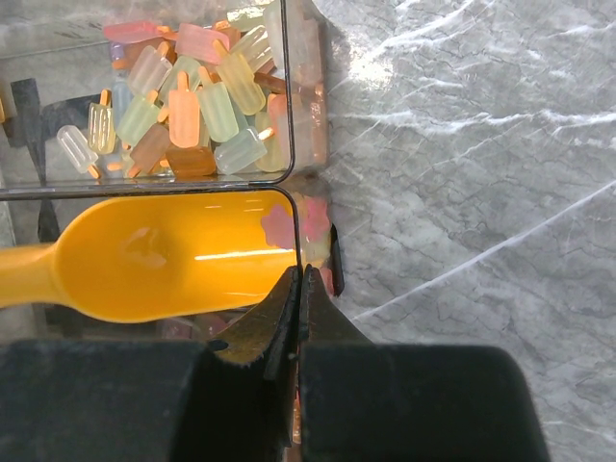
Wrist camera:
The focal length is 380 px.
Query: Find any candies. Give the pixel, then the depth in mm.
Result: (192,106), 179 mm
